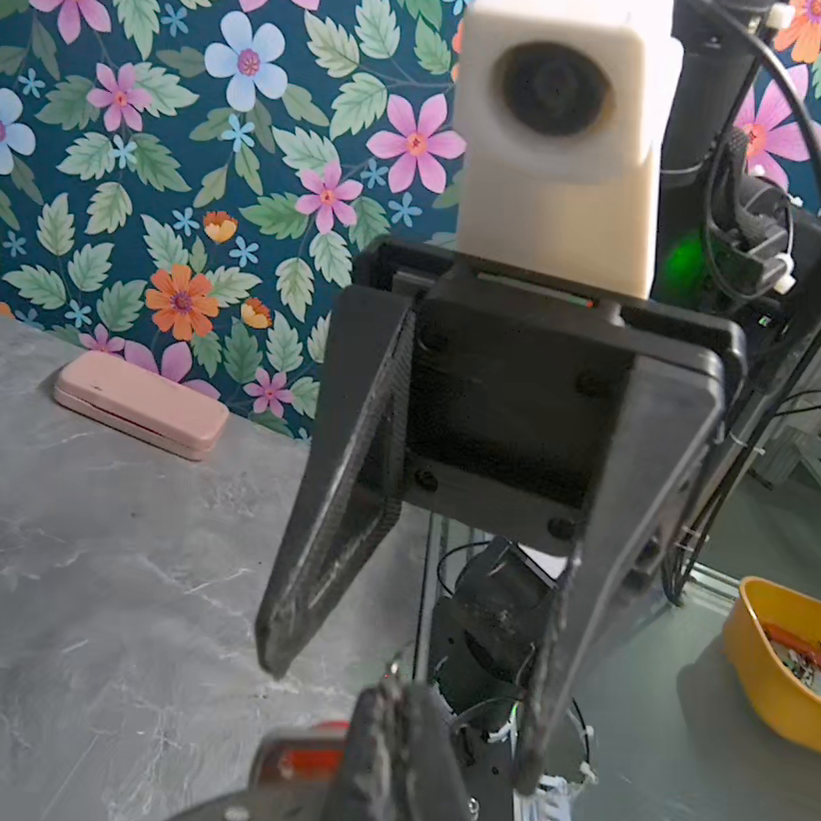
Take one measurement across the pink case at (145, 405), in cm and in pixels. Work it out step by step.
Physical size ~ 16.5 cm
Opposite edges: (62, 369), (217, 437)
Apparent size = sqrt((217 - 62)**2 + (437 - 369)**2) = 169 px
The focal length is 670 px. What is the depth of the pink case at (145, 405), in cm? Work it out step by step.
Distance from the camera = focal length * physical size / apparent size = 670 * 16.5 / 169 = 65.4 cm
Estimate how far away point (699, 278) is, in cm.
26.5
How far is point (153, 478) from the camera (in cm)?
62.7
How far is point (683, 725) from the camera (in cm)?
60.8
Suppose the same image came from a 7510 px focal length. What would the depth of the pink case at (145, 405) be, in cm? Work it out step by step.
Distance from the camera = focal length * physical size / apparent size = 7510 * 16.5 / 169 = 733.2 cm
